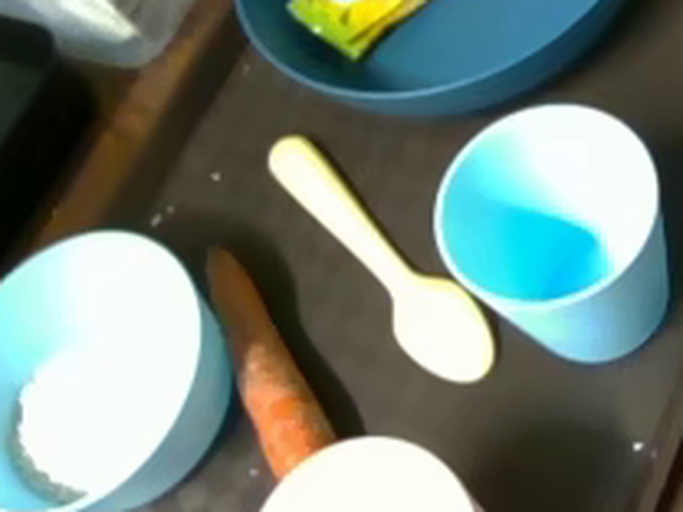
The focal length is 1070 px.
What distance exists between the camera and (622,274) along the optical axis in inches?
12.97

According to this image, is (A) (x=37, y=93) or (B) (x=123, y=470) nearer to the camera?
(B) (x=123, y=470)

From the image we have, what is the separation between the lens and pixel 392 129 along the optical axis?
0.50 m

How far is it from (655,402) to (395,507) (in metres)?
0.12

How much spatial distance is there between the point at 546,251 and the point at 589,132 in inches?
2.32

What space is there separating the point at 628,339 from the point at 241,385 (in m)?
0.16

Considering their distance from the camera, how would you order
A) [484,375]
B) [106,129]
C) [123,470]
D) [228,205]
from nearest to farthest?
1. [484,375]
2. [123,470]
3. [228,205]
4. [106,129]

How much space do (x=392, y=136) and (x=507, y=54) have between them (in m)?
0.07

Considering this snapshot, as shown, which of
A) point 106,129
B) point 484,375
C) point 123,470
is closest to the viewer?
point 484,375

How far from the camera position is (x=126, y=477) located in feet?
1.40

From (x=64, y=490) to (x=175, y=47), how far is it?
23.5 centimetres

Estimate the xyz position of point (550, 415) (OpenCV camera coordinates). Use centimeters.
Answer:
(8.1, 6.1, 40.5)

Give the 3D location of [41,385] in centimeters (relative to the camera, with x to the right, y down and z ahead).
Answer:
(-12.5, 5.6, 50.1)

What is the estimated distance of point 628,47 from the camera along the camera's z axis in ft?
1.52

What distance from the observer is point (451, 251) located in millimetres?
359

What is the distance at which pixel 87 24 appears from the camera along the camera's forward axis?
557mm

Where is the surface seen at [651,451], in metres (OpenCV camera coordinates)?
(0.114, 0.072, 0.380)

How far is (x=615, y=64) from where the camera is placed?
0.46 m

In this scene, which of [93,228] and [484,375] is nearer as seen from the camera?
[484,375]

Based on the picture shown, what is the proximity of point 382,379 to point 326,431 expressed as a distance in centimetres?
3.4

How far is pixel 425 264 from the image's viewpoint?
45.9 cm

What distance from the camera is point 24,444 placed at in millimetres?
488
